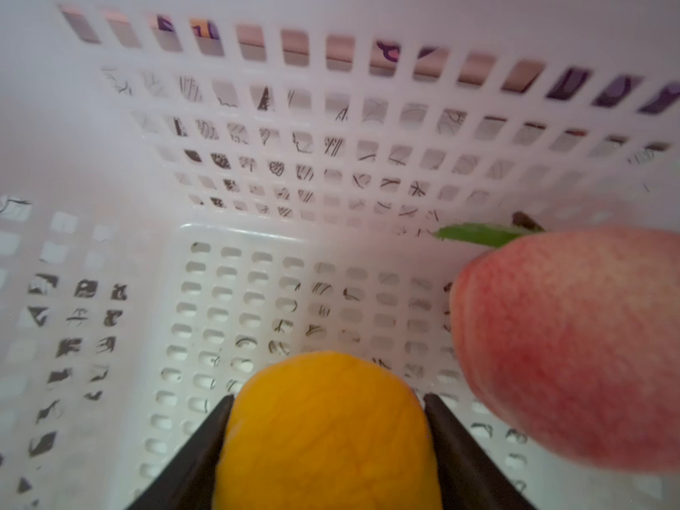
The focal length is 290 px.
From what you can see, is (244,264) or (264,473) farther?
(244,264)

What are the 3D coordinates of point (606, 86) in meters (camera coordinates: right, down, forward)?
(0.060, -0.035, 0.066)

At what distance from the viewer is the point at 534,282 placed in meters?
0.077

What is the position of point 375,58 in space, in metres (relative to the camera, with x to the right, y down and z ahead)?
(0.009, -0.045, 0.069)

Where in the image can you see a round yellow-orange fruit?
(327,436)

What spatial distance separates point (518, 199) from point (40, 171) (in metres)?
0.158

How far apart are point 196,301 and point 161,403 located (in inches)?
1.79

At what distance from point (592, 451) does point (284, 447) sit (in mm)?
76

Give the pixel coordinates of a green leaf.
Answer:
(484, 234)

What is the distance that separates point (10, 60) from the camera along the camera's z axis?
0.068 m

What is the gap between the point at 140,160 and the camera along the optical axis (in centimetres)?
10.9

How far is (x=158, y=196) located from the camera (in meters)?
0.128

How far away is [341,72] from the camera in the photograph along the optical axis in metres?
0.071

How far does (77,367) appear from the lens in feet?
0.358

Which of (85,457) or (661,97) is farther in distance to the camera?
(85,457)

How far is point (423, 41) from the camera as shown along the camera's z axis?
6.2 cm

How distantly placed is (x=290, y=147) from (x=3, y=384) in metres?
0.117

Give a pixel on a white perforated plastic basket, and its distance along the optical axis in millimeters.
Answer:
[239, 133], 93 millimeters

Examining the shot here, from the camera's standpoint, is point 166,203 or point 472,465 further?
point 166,203

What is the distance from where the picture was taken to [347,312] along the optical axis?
139mm
